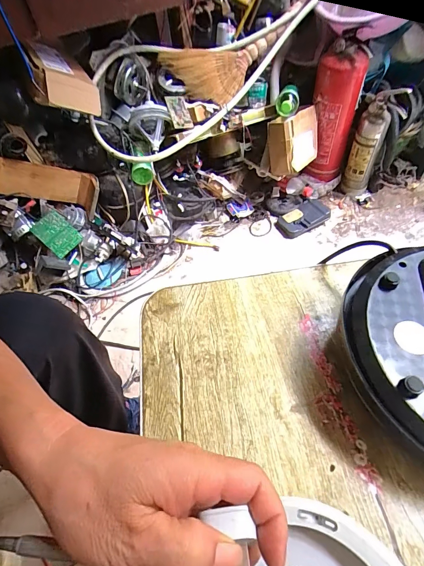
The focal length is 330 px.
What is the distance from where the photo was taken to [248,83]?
1039 millimetres

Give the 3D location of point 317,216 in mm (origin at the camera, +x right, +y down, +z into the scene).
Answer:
(364, -228, 1121)

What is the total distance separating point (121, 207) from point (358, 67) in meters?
0.845

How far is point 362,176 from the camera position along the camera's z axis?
117.7cm

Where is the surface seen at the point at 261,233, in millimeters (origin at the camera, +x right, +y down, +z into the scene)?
(177, -176, 1164)

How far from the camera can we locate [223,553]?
0.170 meters

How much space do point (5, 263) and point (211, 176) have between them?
72.8 cm

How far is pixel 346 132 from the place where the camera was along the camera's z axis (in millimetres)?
1128

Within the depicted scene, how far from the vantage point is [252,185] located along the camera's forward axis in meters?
1.224

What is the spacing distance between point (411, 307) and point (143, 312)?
11.09 inches

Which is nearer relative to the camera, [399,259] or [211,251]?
[399,259]

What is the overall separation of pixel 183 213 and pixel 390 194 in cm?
79.0

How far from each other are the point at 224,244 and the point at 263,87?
0.533 m

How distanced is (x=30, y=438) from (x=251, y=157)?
1081mm

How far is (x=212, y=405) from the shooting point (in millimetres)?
316

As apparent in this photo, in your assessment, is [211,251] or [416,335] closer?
[416,335]

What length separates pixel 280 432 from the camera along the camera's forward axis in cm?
29.8

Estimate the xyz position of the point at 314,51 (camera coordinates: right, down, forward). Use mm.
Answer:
(359, -811, 1141)

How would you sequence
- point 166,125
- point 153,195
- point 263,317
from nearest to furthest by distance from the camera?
1. point 263,317
2. point 166,125
3. point 153,195

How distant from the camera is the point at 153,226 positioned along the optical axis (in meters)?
1.099

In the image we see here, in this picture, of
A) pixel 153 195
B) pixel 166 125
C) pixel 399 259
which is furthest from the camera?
pixel 153 195

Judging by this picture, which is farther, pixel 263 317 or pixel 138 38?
pixel 138 38

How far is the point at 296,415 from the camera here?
30.6 centimetres
